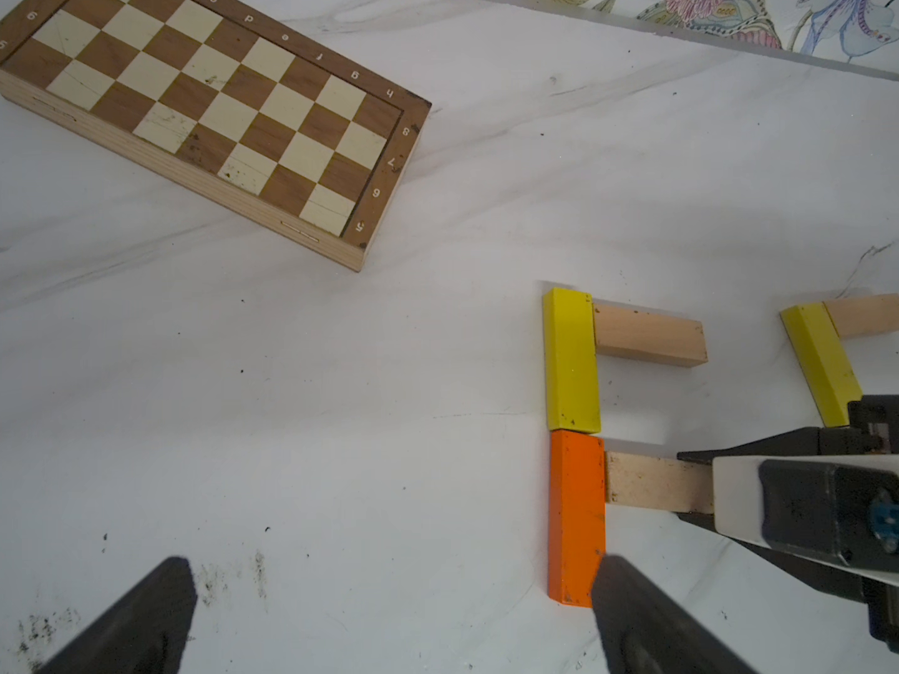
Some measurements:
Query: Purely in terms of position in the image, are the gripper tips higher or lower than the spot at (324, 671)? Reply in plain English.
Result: The gripper tips are higher in the image.
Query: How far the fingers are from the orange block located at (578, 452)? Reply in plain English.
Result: 19.3 centimeters from the fingertips.
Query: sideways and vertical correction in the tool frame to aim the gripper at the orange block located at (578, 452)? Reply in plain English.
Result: To line the gripper up with the orange block located at (578, 452) in its own frame, it should move 11.0 centimeters to the right and 8.0 centimeters down.
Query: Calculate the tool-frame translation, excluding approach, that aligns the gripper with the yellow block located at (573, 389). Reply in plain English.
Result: Go 11.2 centimeters to the right and 5.5 centimeters down.
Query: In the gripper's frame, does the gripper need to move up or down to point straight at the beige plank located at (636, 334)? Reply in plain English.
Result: For pointing at the beige plank located at (636, 334), the required vertical shift in the gripper's own frame is down.
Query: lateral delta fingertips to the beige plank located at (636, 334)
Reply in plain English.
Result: That's 16.4 centimeters to the right.
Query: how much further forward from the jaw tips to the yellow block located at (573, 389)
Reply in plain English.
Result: Approx. 16.2 centimeters.
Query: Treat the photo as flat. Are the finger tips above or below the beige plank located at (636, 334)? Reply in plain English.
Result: The finger tips appear below the beige plank located at (636, 334) in the photo.
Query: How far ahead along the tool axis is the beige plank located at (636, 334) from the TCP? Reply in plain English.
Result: 19.7 centimeters or so.
